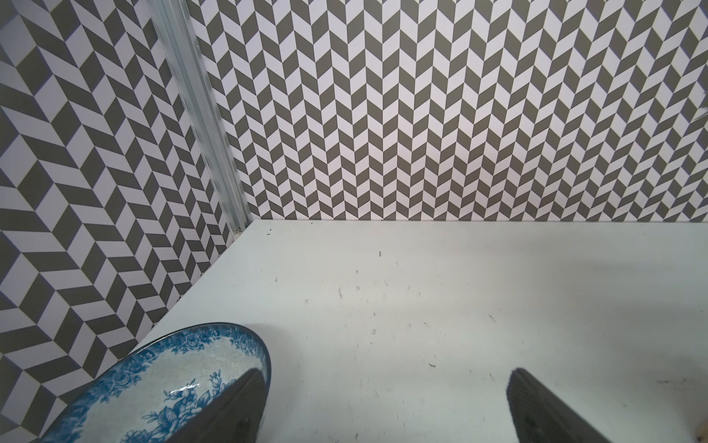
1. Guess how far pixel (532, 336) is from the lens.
26.8 centimetres
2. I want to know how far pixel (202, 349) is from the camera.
24.9 centimetres
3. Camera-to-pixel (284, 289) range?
34.4 centimetres
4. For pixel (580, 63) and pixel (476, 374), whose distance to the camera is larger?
pixel (580, 63)
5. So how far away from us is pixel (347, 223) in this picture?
49.9 centimetres
